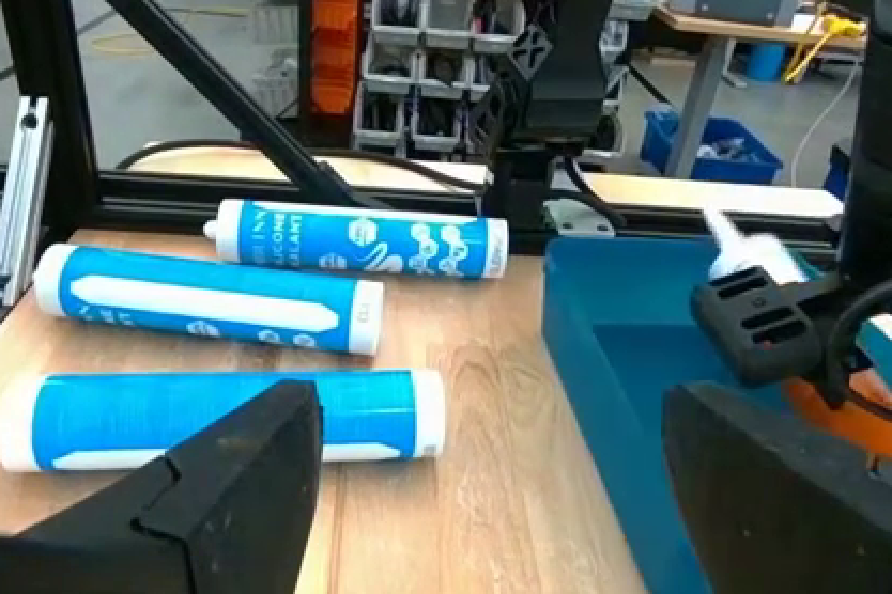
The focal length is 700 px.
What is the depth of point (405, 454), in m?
0.36
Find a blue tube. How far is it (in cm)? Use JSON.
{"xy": [266, 231], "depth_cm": 49.8}
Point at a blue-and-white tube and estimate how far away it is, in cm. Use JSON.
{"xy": [125, 287], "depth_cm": 42.1}
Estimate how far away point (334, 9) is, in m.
2.21
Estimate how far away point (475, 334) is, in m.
0.48
